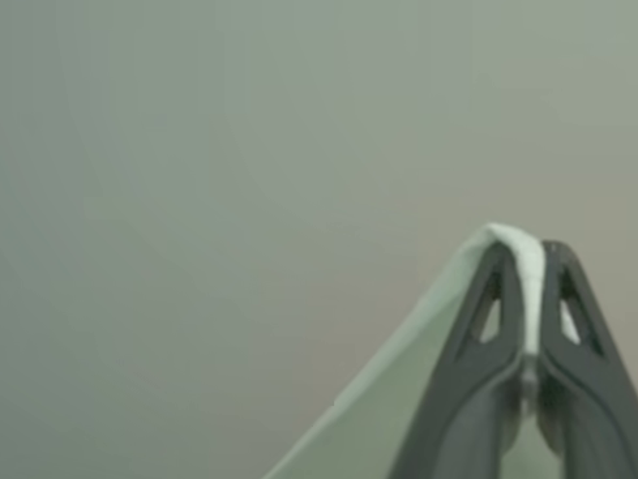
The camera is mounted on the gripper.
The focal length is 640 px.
Compute the depth of the point at (542, 170) in camera coordinates.
=> It's roughly 14.3 inches from the lens.
From the camera's point of view, how much farther is the point at (145, 321) than the point at (535, 95)?
=> The point at (145, 321) sits 3.0 inches further back.
Range to the point at (581, 182)?
=> About 14.2 inches.
Tell me the distance from the camera to the point at (116, 124).
=> 15.4 inches.
Any idea how far the point at (581, 182) is from the point at (145, 321)?
=> I get 10.9 inches.
I'm checking: the point at (219, 52) further than 20 inches from the camera?
=> nope
Give the 3D distance separating the point at (219, 52) and the point at (167, 25).
=> I'd say 1.2 inches.
Tell me the distance from the viewpoint to the point at (167, 25).
=> 14.6 inches from the camera.
